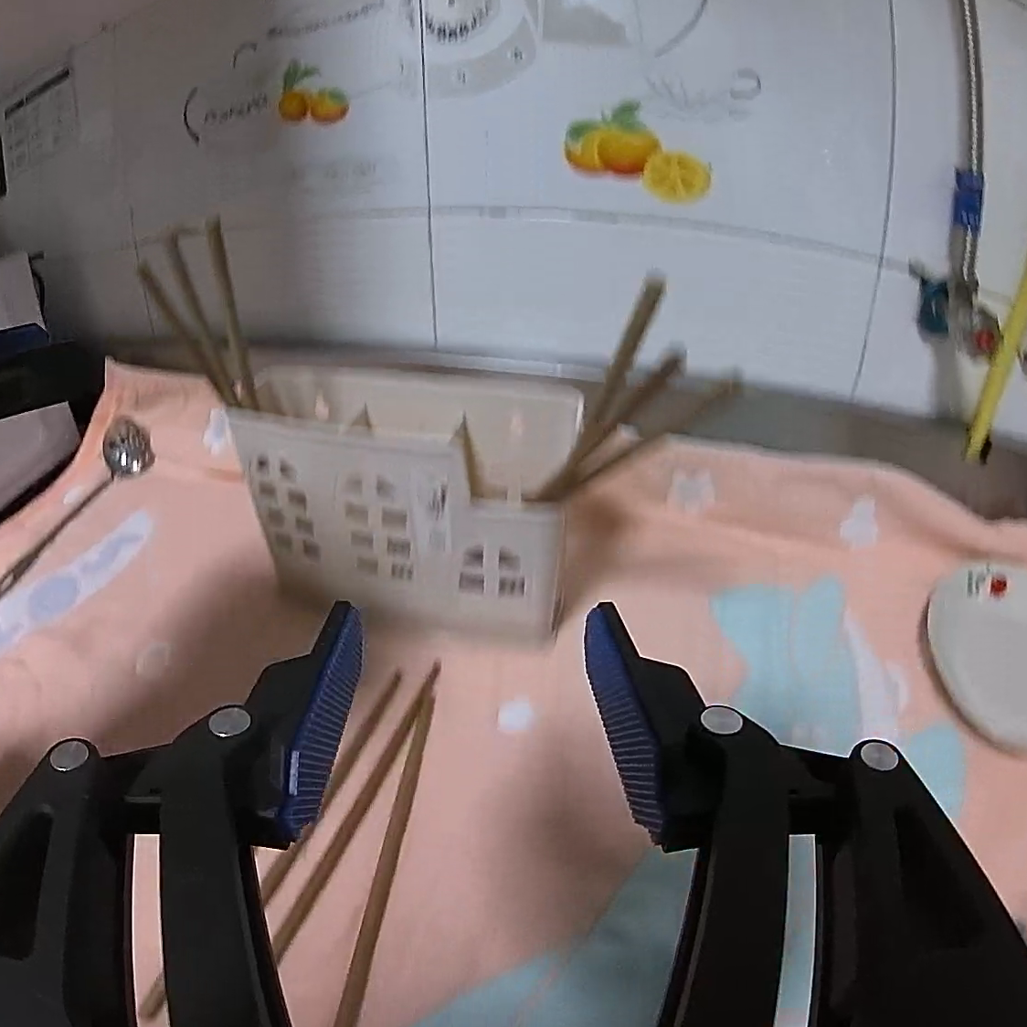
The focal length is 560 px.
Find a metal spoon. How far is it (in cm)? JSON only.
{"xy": [128, 452], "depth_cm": 50.2}
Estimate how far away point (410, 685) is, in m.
0.307
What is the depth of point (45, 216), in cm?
47.9
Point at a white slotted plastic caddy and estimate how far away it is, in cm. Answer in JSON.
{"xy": [371, 506], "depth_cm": 28.9}
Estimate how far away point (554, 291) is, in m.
0.387
